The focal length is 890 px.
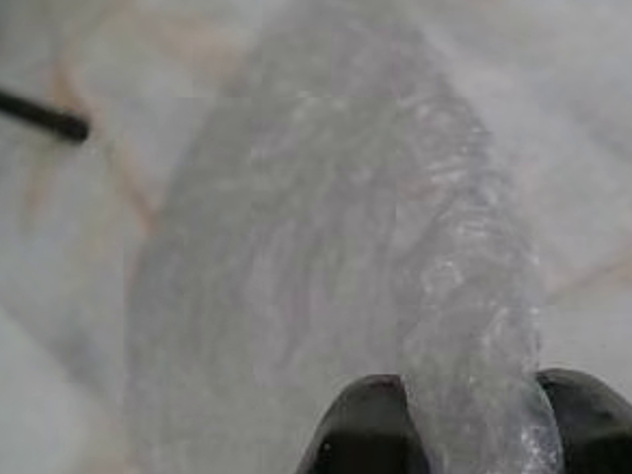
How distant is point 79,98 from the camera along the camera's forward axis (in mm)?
858

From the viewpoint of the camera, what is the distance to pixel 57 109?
84.5 centimetres

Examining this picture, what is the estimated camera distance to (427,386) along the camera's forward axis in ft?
0.274

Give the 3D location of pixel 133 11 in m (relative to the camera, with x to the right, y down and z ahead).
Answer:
(-0.166, -0.205, 0.866)

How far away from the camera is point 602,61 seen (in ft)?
2.274

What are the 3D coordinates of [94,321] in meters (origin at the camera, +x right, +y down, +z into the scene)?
(-0.189, 0.074, 0.779)

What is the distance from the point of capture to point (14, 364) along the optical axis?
0.802 m

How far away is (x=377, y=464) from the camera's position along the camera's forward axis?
6.8cm

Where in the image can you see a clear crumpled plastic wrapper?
(338, 275)

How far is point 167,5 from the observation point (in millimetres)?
857

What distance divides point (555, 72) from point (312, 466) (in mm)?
673

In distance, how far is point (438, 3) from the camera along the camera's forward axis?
75.1 centimetres
